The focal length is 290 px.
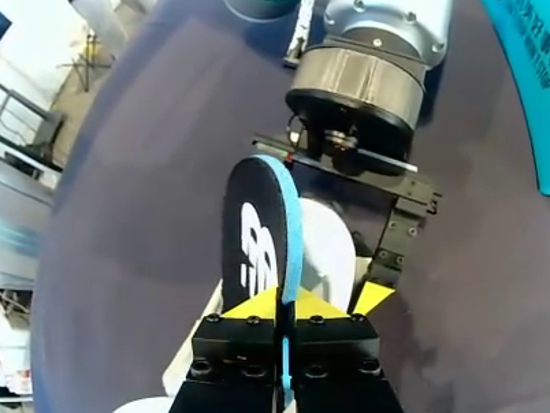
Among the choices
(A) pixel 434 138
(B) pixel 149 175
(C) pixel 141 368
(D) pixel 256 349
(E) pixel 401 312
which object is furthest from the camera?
(B) pixel 149 175

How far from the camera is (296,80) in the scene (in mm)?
126

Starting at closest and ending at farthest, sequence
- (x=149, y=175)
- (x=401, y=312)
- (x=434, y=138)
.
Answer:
(x=401, y=312) → (x=434, y=138) → (x=149, y=175)

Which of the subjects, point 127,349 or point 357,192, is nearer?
point 357,192

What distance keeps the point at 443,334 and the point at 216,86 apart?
0.355 metres

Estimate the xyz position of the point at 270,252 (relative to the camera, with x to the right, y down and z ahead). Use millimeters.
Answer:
(-2, 19, 116)

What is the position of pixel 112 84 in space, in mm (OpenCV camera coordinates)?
(-293, -211, 422)

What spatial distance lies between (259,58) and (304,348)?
1.097ft

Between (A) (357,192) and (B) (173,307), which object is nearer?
(A) (357,192)

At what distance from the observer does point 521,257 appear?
17.6 centimetres

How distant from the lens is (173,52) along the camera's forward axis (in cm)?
38.8

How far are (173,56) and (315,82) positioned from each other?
1.206ft

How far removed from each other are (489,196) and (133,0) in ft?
6.782

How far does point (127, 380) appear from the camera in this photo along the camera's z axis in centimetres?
25.3

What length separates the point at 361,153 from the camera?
0.551ft

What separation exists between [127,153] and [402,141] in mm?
340

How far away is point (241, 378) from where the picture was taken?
0.235ft

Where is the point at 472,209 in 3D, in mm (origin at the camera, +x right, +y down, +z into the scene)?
(167, 6, 203)

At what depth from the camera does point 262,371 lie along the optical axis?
0.075 m

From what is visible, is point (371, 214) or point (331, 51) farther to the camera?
point (371, 214)

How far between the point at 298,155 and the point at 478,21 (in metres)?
0.321

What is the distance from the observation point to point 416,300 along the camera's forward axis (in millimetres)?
200

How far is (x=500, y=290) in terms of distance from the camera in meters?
0.176
